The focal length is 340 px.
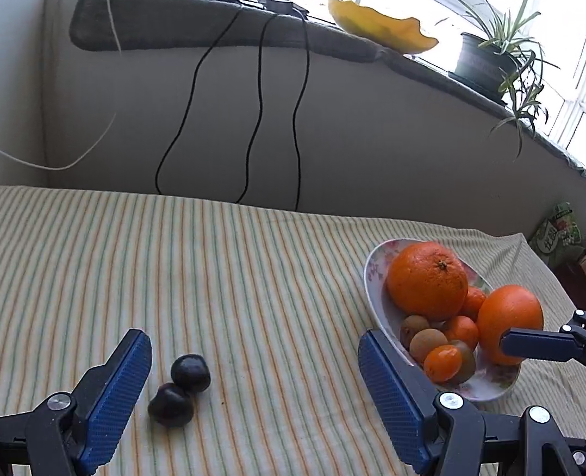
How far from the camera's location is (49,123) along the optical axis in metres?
0.371

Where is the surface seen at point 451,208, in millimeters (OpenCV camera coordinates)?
(347, -63, 667)

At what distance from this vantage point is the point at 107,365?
0.268ft

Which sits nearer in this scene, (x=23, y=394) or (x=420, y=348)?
(x=23, y=394)

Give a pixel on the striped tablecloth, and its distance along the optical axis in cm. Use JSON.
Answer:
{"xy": [240, 264], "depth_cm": 27.4}

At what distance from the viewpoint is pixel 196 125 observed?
42.1 centimetres

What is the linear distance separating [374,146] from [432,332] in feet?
1.227

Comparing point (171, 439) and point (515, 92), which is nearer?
point (171, 439)

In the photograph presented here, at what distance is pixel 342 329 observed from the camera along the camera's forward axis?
0.840 ft

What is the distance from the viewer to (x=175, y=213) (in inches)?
11.75

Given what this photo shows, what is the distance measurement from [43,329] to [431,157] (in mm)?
618

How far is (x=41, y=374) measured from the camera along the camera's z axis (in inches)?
5.80

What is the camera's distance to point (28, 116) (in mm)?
317

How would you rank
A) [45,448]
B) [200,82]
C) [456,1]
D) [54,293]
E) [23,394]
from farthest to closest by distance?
[456,1], [200,82], [54,293], [23,394], [45,448]

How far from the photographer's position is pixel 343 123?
1.597 ft

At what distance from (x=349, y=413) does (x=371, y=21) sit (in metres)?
0.502

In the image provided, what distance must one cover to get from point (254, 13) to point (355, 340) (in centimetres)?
39.3

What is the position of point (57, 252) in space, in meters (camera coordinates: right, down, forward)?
(-0.188, 0.011, 0.219)
